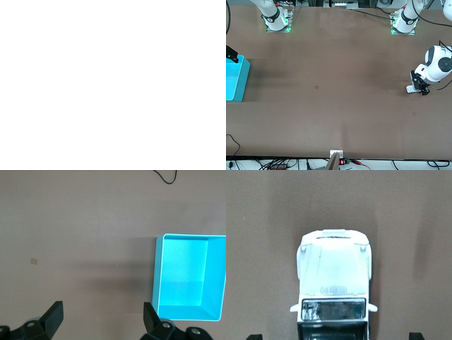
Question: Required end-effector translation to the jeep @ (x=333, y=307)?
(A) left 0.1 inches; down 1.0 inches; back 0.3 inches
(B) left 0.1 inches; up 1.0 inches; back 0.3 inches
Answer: B

